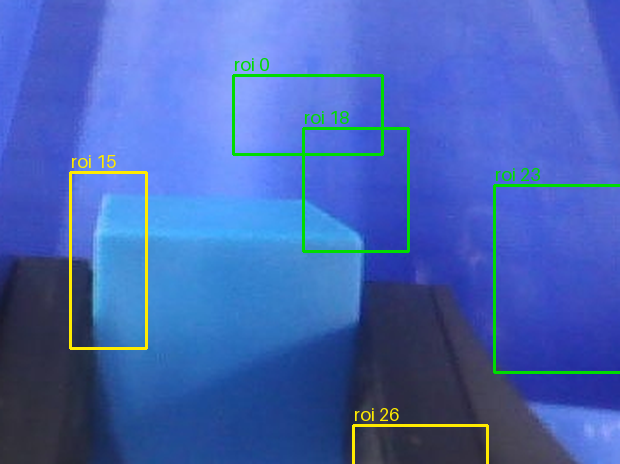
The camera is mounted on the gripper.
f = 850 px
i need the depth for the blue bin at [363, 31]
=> About 453mm
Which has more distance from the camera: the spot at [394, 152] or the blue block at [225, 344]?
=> The spot at [394, 152]
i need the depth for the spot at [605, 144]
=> About 444mm
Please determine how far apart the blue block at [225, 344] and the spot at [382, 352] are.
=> About 19mm
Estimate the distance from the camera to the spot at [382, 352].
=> About 97mm
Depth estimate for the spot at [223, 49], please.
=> About 426mm
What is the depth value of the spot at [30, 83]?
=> About 388mm
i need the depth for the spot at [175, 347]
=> About 102mm
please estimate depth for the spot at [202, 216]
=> About 106mm
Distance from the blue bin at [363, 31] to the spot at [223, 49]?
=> About 78mm
